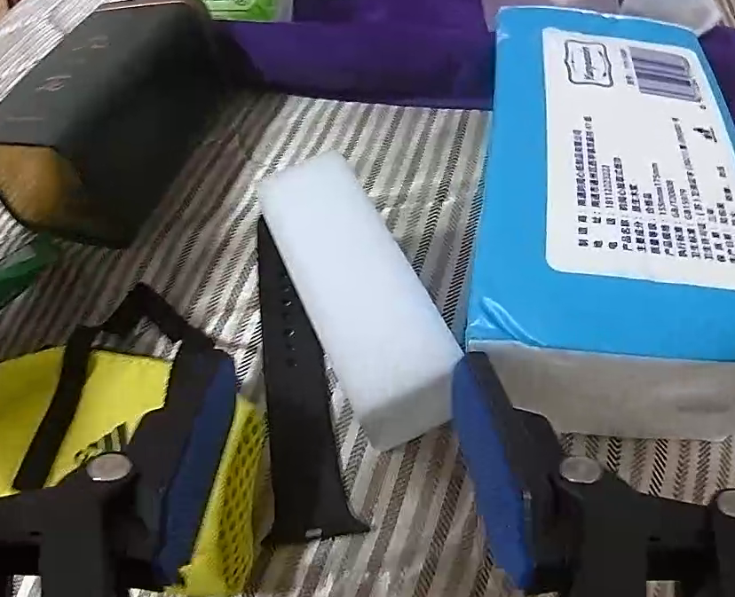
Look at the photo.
Estimate depth: the packet located at (5, 278). approx. 19.2 centimeters
Which of these two is further from the camera: the black strap located at (289, 357), the blue tissue pack located at (618, 189)? the black strap
Hey, which is nearer the camera, the white foam block located at (351, 304) or the spot at (167, 74)? the white foam block located at (351, 304)
is the camera less than 7 centimeters away from the spot at (629, 105)
(Y/N) N
At what distance from the camera does the spot at (387, 11) appear? approx. 30.1 centimeters
For my depth test, please say which of the spot at (168, 263) and the spot at (588, 166) is the farther object. the spot at (168, 263)
How far is the black strap located at (289, 357) from the spot at (453, 368)? approx. 7.7 centimeters
